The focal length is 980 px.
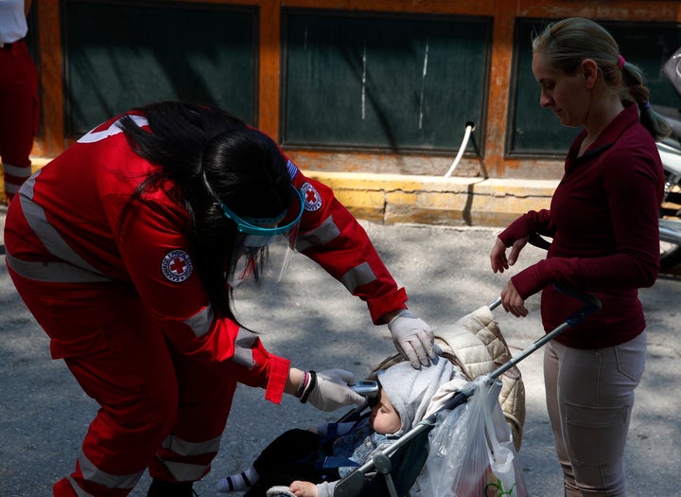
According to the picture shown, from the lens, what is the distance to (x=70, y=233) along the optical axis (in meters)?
2.73

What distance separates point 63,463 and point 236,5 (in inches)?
153

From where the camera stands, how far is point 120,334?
2.83 metres

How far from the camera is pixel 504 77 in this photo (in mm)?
6723

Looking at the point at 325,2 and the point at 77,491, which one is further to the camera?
the point at 325,2

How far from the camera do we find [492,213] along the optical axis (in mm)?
6668

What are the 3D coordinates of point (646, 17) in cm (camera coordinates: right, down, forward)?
(205, -154, 655)

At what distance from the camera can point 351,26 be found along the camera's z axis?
6.64m

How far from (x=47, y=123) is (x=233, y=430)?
3.69m

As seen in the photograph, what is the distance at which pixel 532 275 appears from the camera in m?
2.59

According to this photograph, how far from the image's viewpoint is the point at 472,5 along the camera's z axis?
660 centimetres

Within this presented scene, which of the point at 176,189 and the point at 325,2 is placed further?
the point at 325,2

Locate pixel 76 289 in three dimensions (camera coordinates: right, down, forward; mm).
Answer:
(-757, 116, 2805)

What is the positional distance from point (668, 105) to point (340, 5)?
2.35 metres

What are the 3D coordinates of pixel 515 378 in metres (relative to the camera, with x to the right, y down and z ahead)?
(0.54, 0.40, 3.05)

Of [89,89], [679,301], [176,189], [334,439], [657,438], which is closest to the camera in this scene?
[176,189]

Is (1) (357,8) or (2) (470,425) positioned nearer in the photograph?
(2) (470,425)

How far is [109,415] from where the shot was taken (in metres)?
2.85

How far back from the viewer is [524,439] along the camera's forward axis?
396 centimetres

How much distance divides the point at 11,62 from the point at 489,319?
3.65m

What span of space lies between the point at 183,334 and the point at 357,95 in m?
4.43

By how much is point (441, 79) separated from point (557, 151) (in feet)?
3.16

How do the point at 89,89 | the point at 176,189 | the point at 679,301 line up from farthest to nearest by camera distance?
the point at 89,89 > the point at 679,301 > the point at 176,189
